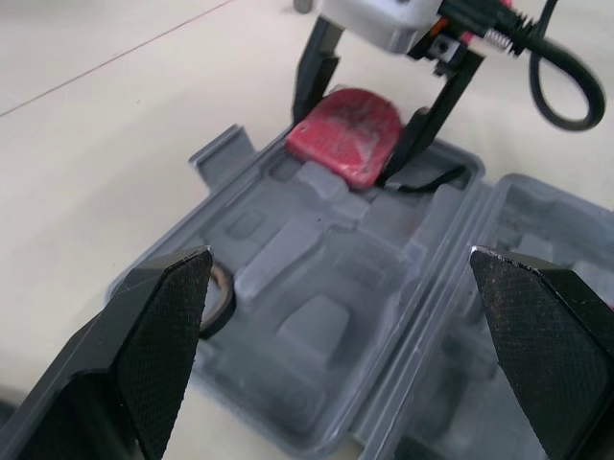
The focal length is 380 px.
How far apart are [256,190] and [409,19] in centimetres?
12.1

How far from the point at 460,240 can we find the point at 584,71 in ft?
0.29

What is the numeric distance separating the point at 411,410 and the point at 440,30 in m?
0.16

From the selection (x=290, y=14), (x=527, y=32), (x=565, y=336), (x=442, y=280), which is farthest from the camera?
(x=290, y=14)

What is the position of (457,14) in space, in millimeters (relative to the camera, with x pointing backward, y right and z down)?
(-146, 59, -84)

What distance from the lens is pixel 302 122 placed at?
234mm

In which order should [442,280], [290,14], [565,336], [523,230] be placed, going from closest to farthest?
[565,336] → [442,280] → [523,230] → [290,14]

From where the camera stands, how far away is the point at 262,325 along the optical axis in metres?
0.17

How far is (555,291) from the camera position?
0.07 metres

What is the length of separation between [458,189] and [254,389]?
0.16m

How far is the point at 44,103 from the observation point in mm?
276

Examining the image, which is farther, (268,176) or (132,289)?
(268,176)

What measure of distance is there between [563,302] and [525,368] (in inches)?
0.77

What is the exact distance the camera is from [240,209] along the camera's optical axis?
21.1 centimetres

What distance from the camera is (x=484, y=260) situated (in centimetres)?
9.5

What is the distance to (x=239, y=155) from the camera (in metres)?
0.22

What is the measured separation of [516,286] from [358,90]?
0.613ft

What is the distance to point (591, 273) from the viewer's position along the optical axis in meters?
0.19

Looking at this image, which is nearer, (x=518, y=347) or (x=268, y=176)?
(x=518, y=347)

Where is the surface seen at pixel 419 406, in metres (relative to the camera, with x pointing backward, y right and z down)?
(-0.151, 0.045, 0.072)

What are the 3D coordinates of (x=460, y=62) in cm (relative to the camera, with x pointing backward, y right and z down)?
(-18.3, 7.5, -8.1)

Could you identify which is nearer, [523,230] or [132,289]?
[132,289]

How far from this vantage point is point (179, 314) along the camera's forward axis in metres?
0.08
